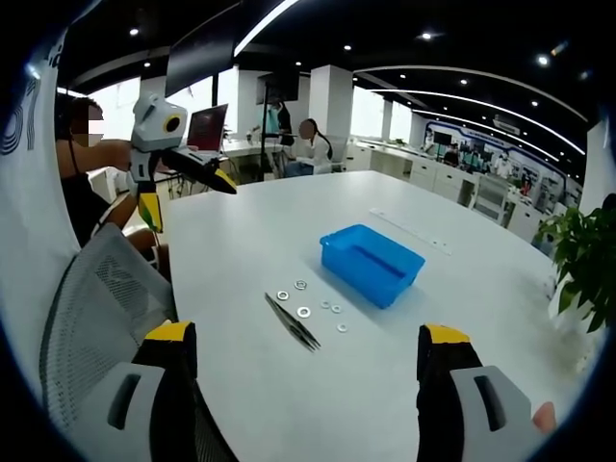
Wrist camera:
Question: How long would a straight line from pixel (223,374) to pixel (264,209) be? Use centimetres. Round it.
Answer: Roughly 48 cm

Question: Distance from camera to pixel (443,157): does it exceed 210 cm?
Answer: Yes

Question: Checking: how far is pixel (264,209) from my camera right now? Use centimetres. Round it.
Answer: Roughly 60 cm

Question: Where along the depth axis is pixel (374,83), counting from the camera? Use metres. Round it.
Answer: Roughly 4.19 m

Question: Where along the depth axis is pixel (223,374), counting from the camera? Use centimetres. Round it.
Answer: Roughly 19 cm

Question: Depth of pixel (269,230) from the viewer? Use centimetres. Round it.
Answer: Roughly 49 cm

